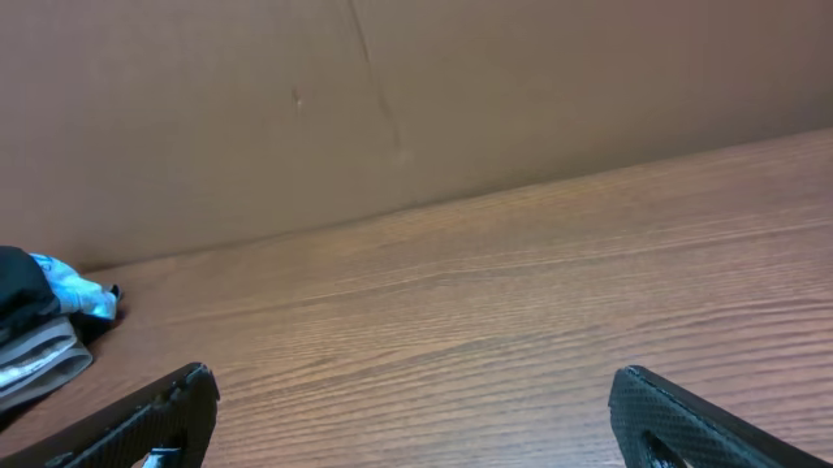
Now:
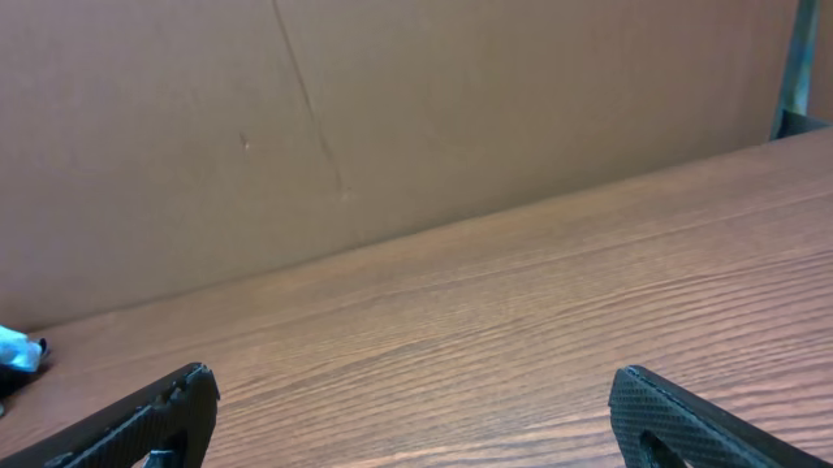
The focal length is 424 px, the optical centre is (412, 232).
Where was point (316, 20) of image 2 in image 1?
out of view
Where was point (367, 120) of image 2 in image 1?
[433, 77]
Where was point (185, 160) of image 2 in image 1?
[236, 117]
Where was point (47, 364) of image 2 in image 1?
[123, 311]
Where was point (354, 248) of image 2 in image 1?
[410, 209]
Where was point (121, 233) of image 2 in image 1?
[176, 186]
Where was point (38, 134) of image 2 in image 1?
[85, 87]
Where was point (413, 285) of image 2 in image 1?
[477, 266]
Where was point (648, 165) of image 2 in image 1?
[749, 133]
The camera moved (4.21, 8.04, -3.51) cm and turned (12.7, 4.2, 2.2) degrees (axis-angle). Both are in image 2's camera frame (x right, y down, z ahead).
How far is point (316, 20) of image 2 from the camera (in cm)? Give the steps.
Same point in image 1: out of view, so can't triangulate
Estimated depth ≈ 50.0 cm
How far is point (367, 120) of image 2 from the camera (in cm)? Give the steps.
Same point in image 1: (433, 77)
Lens distortion: small
Without the rotation = (433, 77) rotated by (-12.7, -4.2, -2.2) degrees = (398, 177)
Disparity in y = 177 − 120 = 57 px
Pixels from centre = 177 − 232 = -55 px
Depth = (focal length × move down − pixels from centre × move ahead) ÷ disparity = (424 × 8.04 − (-55) × (-3.51)) ÷ 57 = (3408.96 − 193.05) ÷ 57 = 3215.91 ÷ 57 = 56.4 cm
